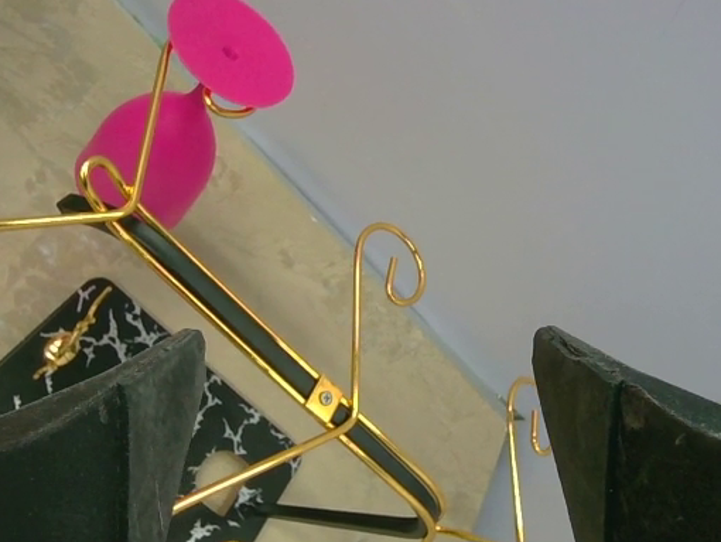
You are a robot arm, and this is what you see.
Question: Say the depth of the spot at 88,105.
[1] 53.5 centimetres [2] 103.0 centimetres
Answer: 1

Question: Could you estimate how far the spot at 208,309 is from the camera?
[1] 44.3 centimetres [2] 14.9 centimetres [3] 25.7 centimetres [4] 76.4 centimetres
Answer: 3

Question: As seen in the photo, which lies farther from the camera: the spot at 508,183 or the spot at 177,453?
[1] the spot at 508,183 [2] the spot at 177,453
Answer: 1

